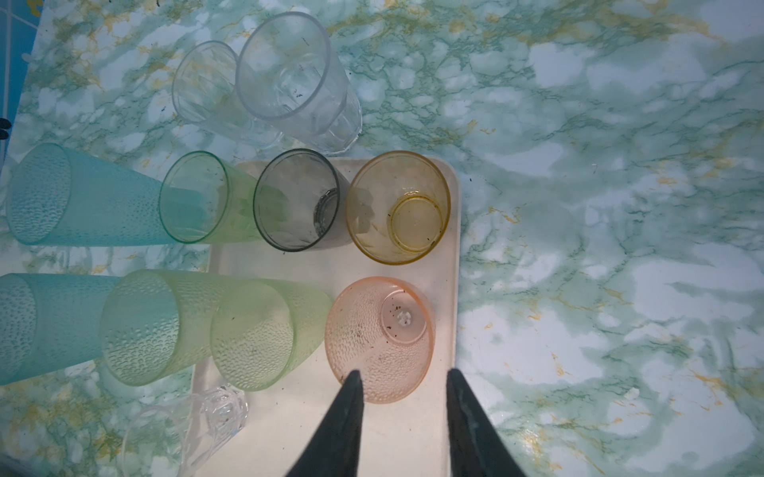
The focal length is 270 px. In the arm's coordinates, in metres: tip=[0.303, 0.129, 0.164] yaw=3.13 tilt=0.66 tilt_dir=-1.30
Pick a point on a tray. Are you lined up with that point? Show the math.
Tray: at (404, 431)
Going straight down, the gripper lands at: (426, 338)
Error right in the picture ≈ -0.032 m
Error up in the picture ≈ -0.090 m
Picture right, in the arm's axes = (cos(yaw), sin(yaw)) = (cos(3.13), sin(3.13)) = (-1.000, 0.012)
Picture up, in the arm's axes = (-sin(yaw), cos(yaw)) = (-0.012, -1.000)
Move = error right × picture right + error up × picture up = -0.032 × (-1.000, 0.012) + (-0.090) × (-0.012, -1.000) = (0.033, 0.090) m
Target = tip + move = (0.303, 0.129) + (0.033, 0.090) = (0.336, 0.219) m
Length of the move = √(0.033² + 0.090²) = 0.096 m
Lined up (within 0.02 m)? 0.096 ≥ 0.02, so no
